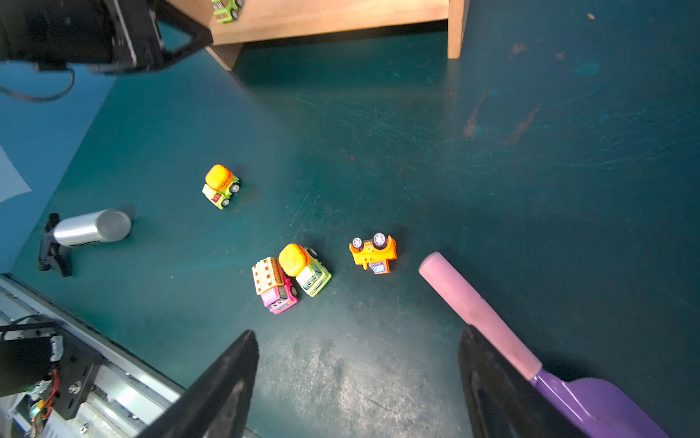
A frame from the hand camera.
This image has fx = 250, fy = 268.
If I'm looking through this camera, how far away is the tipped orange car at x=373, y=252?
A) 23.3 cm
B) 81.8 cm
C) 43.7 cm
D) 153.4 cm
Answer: A)
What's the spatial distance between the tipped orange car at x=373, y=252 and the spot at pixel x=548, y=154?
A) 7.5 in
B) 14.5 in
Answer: A)
